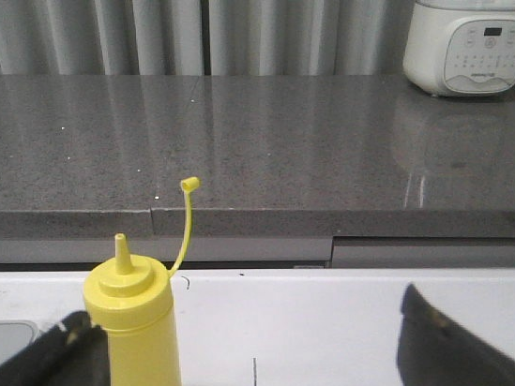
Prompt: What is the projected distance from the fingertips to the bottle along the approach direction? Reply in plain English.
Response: 17.5 centimetres along the approach axis.

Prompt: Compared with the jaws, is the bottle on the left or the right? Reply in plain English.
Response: Confirmed: left.

